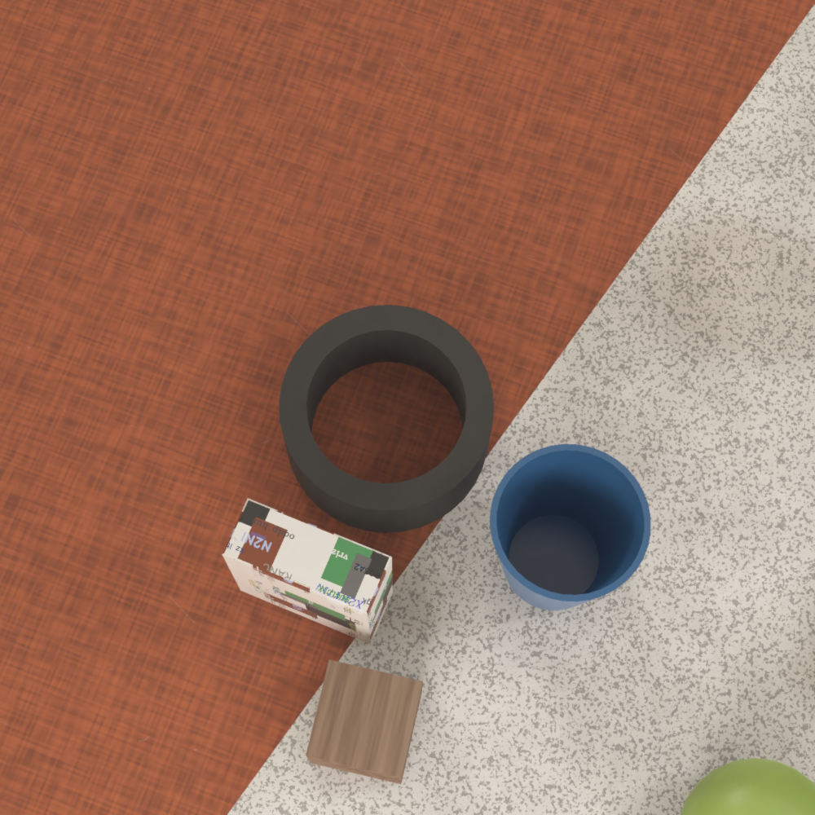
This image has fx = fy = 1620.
Input: Could you estimate how far pixel (x=83, y=364) is from the camera (m)?
Output: 0.823 meters
Input: How far does the camera sit from the cup at pixel (x=569, y=526) (m)?
Output: 0.795 meters
Input: Range to the box at pixel (x=310, y=570) (m)?
Output: 0.703 meters
Input: How much distance separates the camera from the cube at pixel (x=364, y=721) (m)?
Output: 0.728 meters
